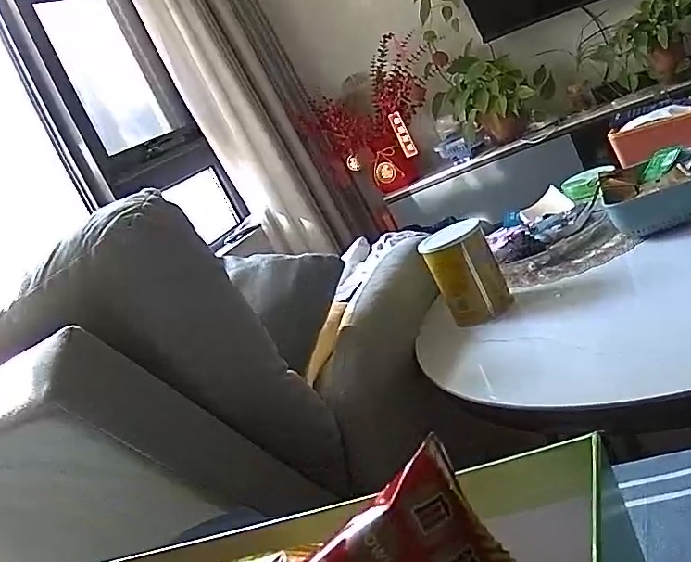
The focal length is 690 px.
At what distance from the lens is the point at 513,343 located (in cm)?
74.5

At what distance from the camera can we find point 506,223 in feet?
3.526

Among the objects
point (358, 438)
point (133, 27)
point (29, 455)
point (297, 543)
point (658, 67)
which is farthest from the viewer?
point (133, 27)

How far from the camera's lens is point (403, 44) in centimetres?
232.0

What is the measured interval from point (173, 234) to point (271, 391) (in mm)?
178

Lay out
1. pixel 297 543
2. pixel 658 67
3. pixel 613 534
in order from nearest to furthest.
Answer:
pixel 613 534 → pixel 297 543 → pixel 658 67

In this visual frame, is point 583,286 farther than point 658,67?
No

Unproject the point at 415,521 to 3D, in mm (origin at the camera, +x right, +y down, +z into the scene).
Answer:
(14, 48, 130)

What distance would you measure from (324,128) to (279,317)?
5.846 feet

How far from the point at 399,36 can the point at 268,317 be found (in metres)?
1.845

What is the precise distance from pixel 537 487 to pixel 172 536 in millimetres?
448

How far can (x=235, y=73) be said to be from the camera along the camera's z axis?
2288 mm

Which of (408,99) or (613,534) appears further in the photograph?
(408,99)

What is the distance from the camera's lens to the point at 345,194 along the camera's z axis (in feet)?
8.122

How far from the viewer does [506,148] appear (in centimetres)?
219.0

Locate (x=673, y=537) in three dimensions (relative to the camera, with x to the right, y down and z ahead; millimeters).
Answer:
(129, 97, 234)

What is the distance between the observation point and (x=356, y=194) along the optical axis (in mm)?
2477

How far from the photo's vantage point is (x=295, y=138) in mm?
2380

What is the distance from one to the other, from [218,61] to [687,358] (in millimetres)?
2026

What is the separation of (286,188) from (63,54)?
0.881m

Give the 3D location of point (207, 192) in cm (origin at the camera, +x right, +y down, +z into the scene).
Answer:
(-47.5, -31.5, 234.7)

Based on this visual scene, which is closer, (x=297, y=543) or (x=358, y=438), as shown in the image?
(x=297, y=543)

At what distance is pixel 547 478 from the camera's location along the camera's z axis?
0.226 m
